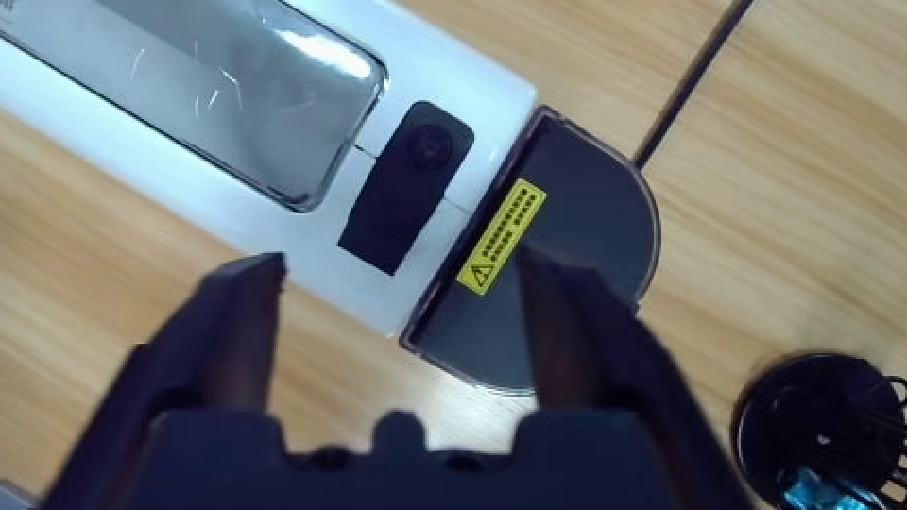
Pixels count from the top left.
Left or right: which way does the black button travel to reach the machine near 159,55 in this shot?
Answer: left
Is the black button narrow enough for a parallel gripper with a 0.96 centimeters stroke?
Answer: no
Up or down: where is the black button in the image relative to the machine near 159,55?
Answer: down
